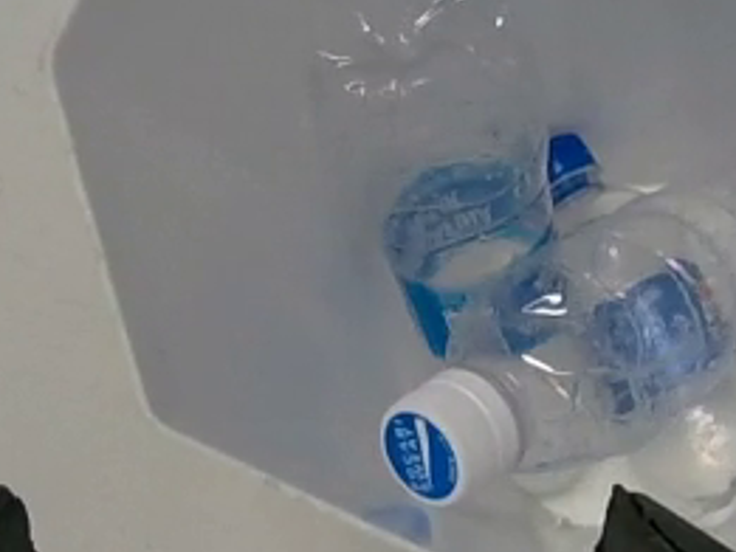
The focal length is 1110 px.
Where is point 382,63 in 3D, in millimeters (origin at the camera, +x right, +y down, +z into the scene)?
(4, -61, 325)

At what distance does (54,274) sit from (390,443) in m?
0.331

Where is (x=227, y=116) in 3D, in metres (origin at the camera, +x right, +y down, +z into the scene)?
(-0.036, -0.040, 0.285)

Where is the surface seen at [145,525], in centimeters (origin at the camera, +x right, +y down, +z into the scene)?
(-10.6, 11.8, 51.4)

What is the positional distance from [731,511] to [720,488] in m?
0.010

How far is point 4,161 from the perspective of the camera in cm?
59.7

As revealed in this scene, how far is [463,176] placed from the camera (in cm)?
37.1

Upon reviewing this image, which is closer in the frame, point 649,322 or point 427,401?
point 427,401

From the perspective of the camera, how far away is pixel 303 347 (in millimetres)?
308

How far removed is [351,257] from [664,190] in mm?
161

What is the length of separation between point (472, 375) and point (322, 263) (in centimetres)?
7.1

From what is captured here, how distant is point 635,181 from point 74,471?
296mm

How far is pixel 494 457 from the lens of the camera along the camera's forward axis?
0.280 meters

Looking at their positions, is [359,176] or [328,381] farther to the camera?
[359,176]

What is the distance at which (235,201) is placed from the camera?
28.9 cm

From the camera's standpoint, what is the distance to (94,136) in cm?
24.0

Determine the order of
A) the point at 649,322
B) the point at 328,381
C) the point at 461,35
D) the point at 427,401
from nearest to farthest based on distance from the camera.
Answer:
1. the point at 427,401
2. the point at 328,381
3. the point at 461,35
4. the point at 649,322

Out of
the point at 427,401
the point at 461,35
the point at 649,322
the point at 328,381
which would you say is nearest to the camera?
the point at 427,401

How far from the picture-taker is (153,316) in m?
0.231

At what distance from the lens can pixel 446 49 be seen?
13.43 inches

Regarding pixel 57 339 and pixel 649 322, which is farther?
pixel 57 339

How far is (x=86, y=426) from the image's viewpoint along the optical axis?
0.538m

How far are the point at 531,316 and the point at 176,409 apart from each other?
0.151m
